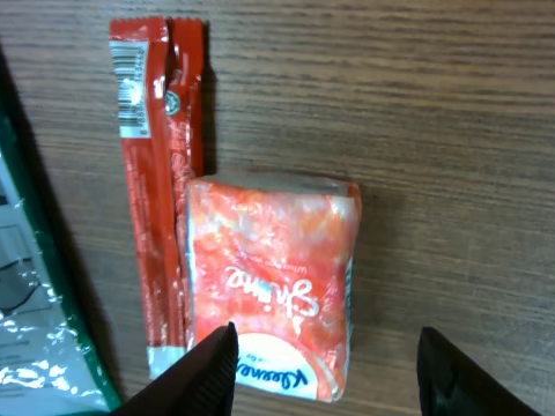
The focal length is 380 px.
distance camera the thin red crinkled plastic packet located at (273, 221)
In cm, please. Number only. 11.3
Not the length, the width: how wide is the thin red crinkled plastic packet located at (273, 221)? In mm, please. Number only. 54
